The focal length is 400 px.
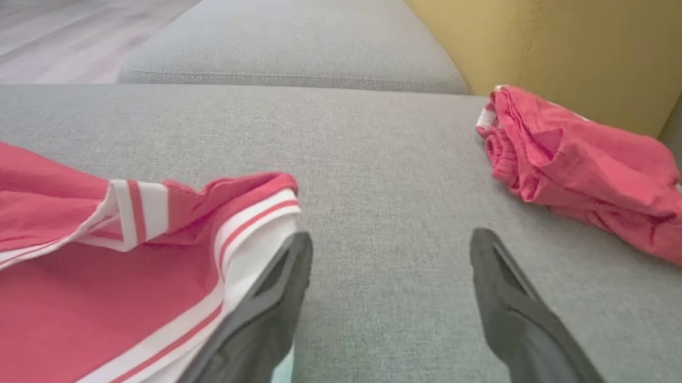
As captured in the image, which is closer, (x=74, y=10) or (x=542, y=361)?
(x=542, y=361)

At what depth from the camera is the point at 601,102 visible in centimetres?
57.4

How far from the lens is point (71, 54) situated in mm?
1740

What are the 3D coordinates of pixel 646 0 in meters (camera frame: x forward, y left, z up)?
(0.495, -0.409, 0.259)

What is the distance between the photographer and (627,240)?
0.224 m

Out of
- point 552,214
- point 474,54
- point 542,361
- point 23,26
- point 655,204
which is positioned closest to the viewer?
point 542,361

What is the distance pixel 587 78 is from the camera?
21.89 inches

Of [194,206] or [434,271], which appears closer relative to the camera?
[194,206]

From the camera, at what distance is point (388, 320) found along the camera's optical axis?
0.188m

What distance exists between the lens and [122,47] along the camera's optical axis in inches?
72.18

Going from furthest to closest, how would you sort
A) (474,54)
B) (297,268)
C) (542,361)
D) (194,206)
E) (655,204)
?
(474,54), (655,204), (194,206), (297,268), (542,361)

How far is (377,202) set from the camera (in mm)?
257

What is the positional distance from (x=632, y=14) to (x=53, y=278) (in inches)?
26.60

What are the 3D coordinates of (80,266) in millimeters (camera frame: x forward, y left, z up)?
(196, 121, -35)

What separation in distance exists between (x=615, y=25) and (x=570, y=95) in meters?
0.107

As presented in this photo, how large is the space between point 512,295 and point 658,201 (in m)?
0.194

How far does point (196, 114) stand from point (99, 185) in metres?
0.145

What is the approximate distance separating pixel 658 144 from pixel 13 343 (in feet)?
1.294

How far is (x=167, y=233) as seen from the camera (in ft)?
0.619

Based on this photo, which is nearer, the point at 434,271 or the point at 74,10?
the point at 434,271

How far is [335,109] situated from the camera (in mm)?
384

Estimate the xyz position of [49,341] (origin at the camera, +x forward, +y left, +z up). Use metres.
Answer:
(0.170, 0.118, -0.061)

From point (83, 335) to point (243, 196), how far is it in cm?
8.8
